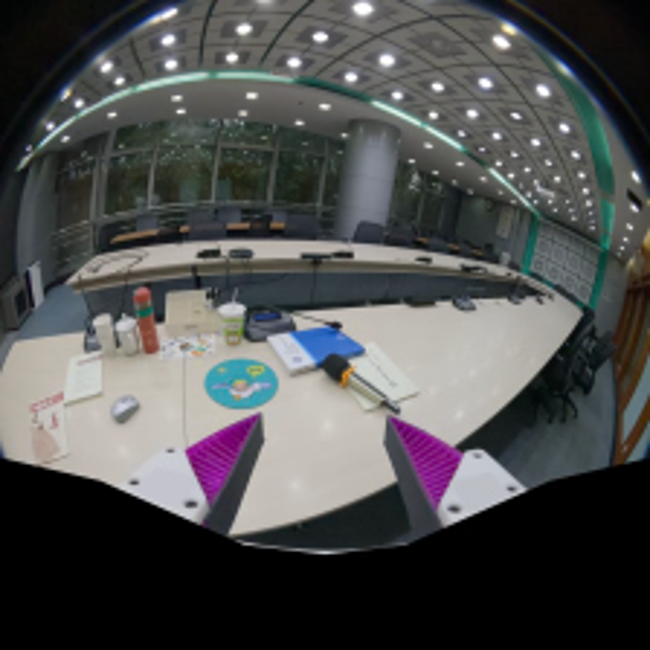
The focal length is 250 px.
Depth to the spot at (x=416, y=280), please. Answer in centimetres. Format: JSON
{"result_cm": 312.4}
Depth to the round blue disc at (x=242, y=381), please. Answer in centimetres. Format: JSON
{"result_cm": 70.5}
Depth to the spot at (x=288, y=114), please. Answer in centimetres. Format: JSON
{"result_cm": 354.2}
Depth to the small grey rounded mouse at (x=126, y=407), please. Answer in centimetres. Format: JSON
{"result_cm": 47.1}
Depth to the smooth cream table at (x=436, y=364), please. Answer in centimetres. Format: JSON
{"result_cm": 93.3}
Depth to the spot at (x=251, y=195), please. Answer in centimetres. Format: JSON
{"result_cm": 491.9}
